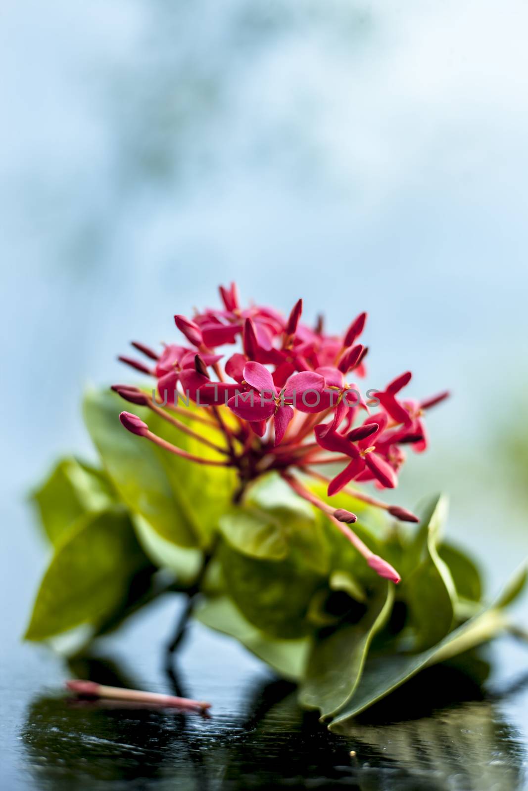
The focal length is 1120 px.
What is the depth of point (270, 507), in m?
0.289
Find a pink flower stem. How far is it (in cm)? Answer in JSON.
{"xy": [346, 532], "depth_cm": 26.9}
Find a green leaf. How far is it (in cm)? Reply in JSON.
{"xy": [160, 473], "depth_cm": 31.3}
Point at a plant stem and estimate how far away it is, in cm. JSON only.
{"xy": [189, 603], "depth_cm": 33.0}
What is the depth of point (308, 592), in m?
0.294
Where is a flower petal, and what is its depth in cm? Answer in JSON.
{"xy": [250, 407], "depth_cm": 24.2}
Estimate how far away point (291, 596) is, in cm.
29.4
